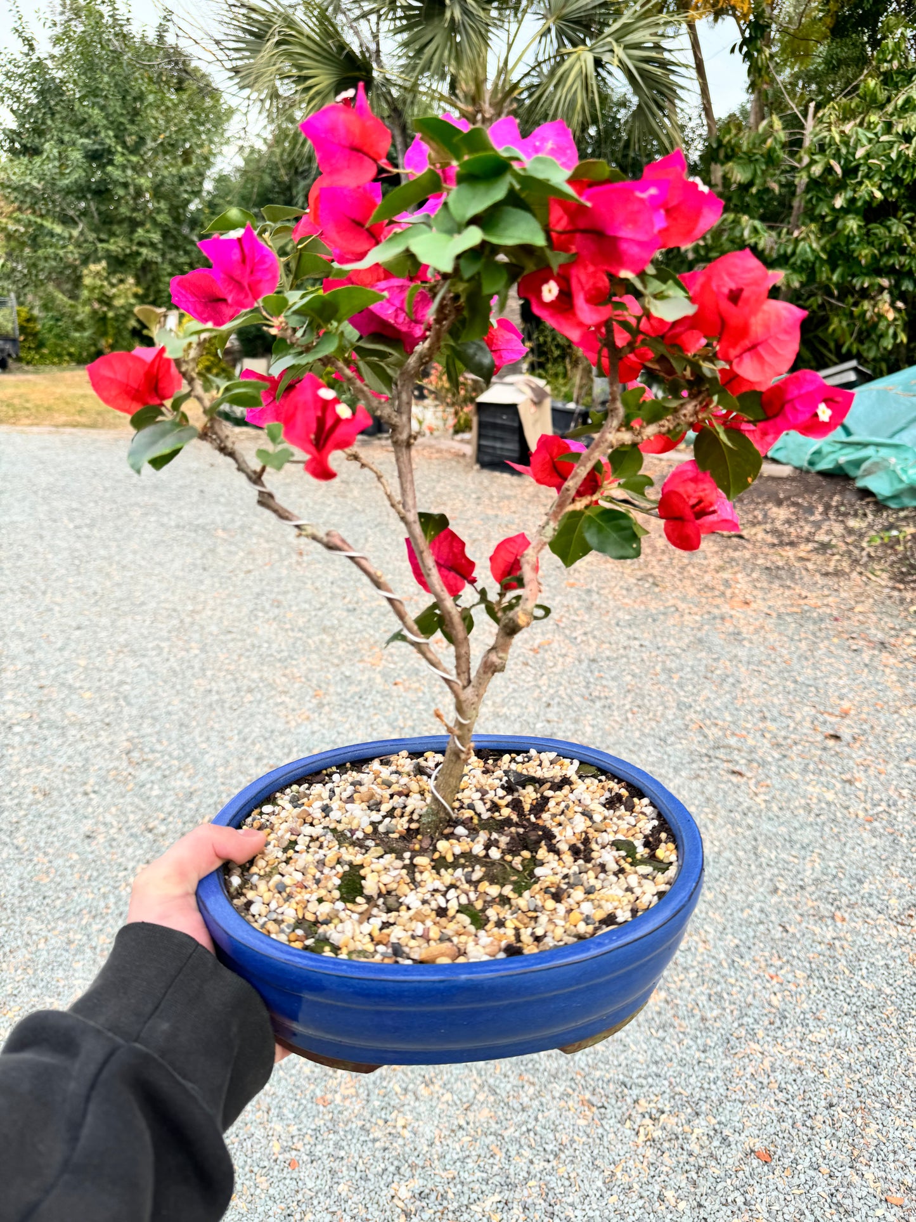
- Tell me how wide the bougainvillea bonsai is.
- Approximately 35.5 centimetres.
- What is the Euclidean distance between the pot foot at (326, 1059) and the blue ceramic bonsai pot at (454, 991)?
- Approximately 10.2 centimetres.
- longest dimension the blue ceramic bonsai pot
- Approximately 23.1 centimetres.
